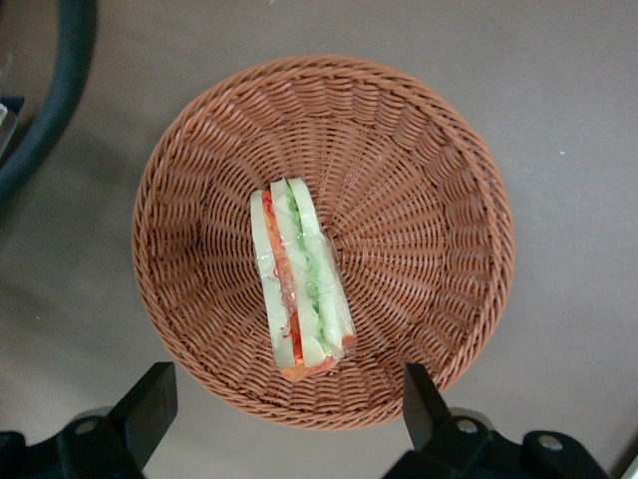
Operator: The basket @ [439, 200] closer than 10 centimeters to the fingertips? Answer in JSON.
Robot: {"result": false}
